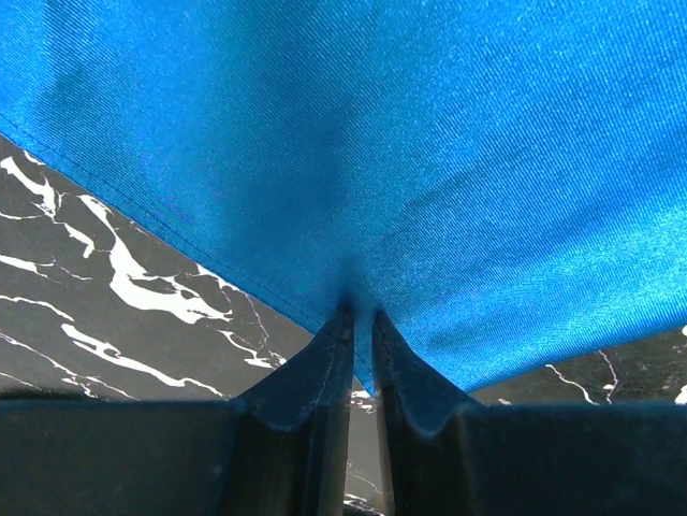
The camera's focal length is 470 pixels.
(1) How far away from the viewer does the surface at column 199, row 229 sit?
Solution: Around 12.6 centimeters
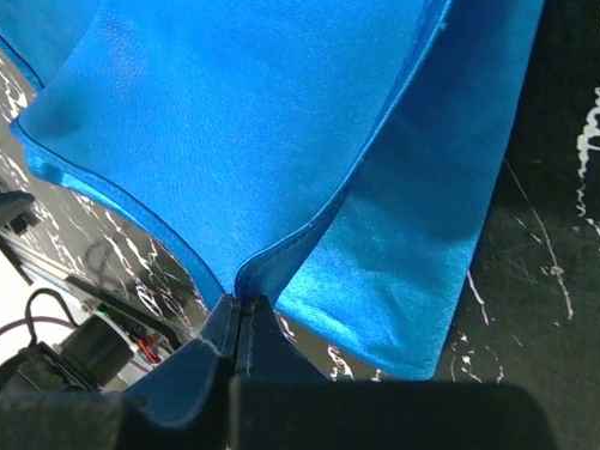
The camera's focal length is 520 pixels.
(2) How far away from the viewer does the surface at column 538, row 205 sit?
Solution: Around 13.9 centimeters
